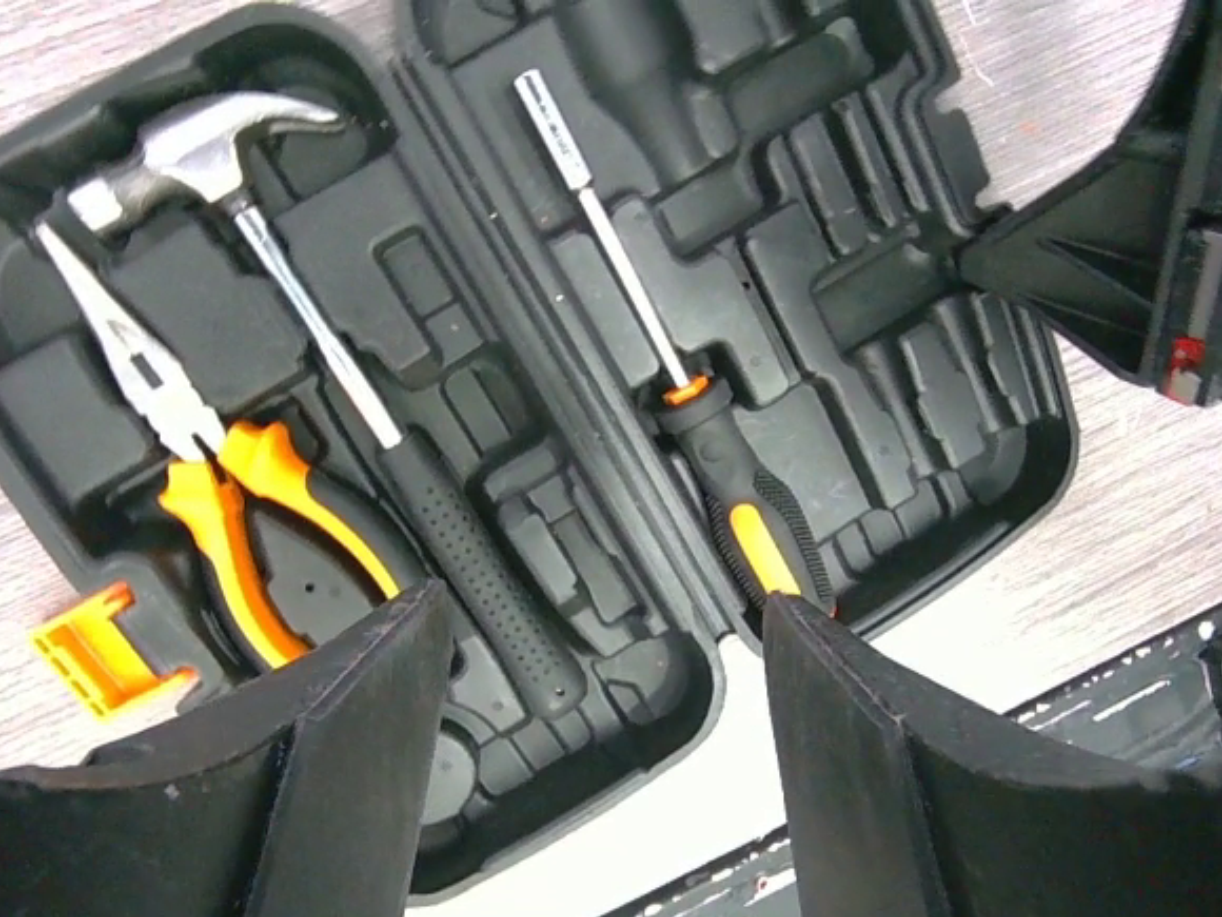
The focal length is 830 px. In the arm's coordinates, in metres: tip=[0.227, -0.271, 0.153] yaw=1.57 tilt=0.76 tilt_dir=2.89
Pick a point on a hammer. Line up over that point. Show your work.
Hammer: pixel (186, 157)
Where the gripper would land: (525, 510)
Gap right in the image ~ -0.091 m
Gap up in the image ~ 0.098 m
Image right, in the arm's axes = (cos(yaw), sin(yaw)) = (cos(1.57), sin(1.57)) = (0.001, 1.000)
Image up, in the arm's axes = (-sin(yaw), cos(yaw)) = (-1.000, 0.001)
Move = gap right * image right + gap up * image up = -0.091 * (0.001, 1.000) + 0.098 * (-1.000, 0.001) = (-0.098, -0.091) m
Target = tip + move = (0.227, -0.271) + (-0.098, -0.091) = (0.129, -0.362) m
Distance to move = sqrt((-0.098)**2 + (-0.091)**2) = 0.134 m
Lined up to begin with (within 0.02 m)? 0.134 >= 0.02, so no
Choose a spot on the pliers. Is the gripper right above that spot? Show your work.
Pliers: pixel (220, 462)
Where the gripper would land: (525, 510)
Gap right in the image ~ -0.088 m
Gap up in the image ~ 0.016 m
Image right, in the arm's axes = (cos(yaw), sin(yaw)) = (cos(1.57), sin(1.57)) = (0.001, 1.000)
Image up, in the arm's axes = (-sin(yaw), cos(yaw)) = (-1.000, 0.001)
Move = gap right * image right + gap up * image up = -0.088 * (0.001, 1.000) + 0.016 * (-1.000, 0.001) = (-0.016, -0.088) m
Target = tip + move = (0.227, -0.271) + (-0.016, -0.088) = (0.211, -0.359) m
Distance to move = sqrt((-0.016)**2 + (-0.088)**2) = 0.089 m
Lined up (within 0.02 m)? 0.089 >= 0.02, so no
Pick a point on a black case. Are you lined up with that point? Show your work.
Black case: pixel (795, 220)
Where the gripper would land: (525, 510)
Gap right in the image ~ 0.085 m
Gap up in the image ~ 0.090 m
Image right, in the arm's axes = (cos(yaw), sin(yaw)) = (cos(1.57), sin(1.57)) = (0.001, 1.000)
Image up, in the arm's axes = (-sin(yaw), cos(yaw)) = (-1.000, 0.001)
Move = gap right * image right + gap up * image up = 0.085 * (0.001, 1.000) + 0.090 * (-1.000, 0.001) = (-0.090, 0.085) m
Target = tip + move = (0.227, -0.271) + (-0.090, 0.085) = (0.137, -0.186) m
Distance to move = sqrt((-0.090)**2 + 0.085**2) = 0.124 m
Lined up (within 0.02 m)? 0.124 >= 0.02, so no
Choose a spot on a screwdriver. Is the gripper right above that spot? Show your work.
Screwdriver: pixel (763, 536)
Where the gripper would land: (525, 510)
Gap right in the image ~ 0.077 m
Gap up in the image ~ -0.010 m
Image right, in the arm's axes = (cos(yaw), sin(yaw)) = (cos(1.57), sin(1.57)) = (0.001, 1.000)
Image up, in the arm's axes = (-sin(yaw), cos(yaw)) = (-1.000, 0.001)
Move = gap right * image right + gap up * image up = 0.077 * (0.001, 1.000) + (-0.010) * (-1.000, 0.001) = (0.010, 0.077) m
Target = tip + move = (0.227, -0.271) + (0.010, 0.077) = (0.237, -0.194) m
Distance to move = sqrt(0.010**2 + 0.077**2) = 0.078 m
Lined up (within 0.02 m)? 0.078 >= 0.02, so no
